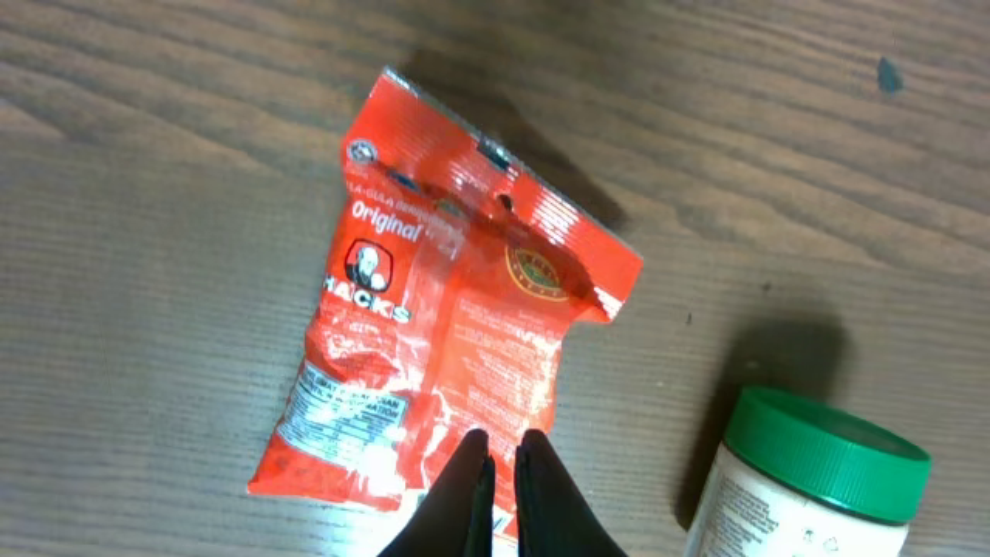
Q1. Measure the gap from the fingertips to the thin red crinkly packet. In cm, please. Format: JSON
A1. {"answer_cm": 9.2}

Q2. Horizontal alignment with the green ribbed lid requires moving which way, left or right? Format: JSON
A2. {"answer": "right"}

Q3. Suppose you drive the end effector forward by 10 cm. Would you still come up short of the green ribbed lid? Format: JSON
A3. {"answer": false}

